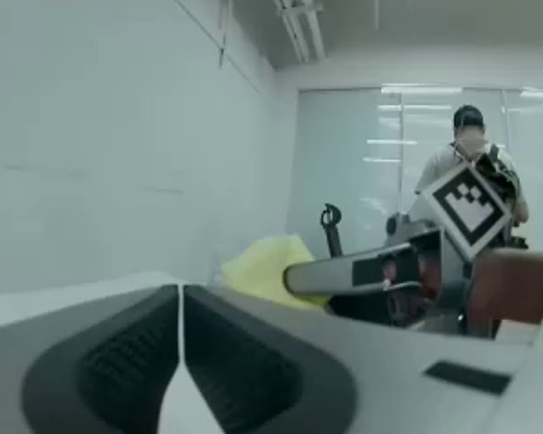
> For this image, determine the depth of pixel [102, 46]. (in m) Digits only.
0.77
> For this image, determine the depth of pixel [253, 66]. (in m) Digits only.
2.17
> For this image, determine the depth of pixel [233, 46]. (in m) Digits only.
1.78
> For this image, determine the depth of pixel [60, 269]. (in m) Digits only.
0.79
> For this image, determine the depth of pixel [144, 255]. (in m) Digits only.
1.21
> For this image, determine the depth of pixel [155, 102]. (in m) Digits only.
1.11
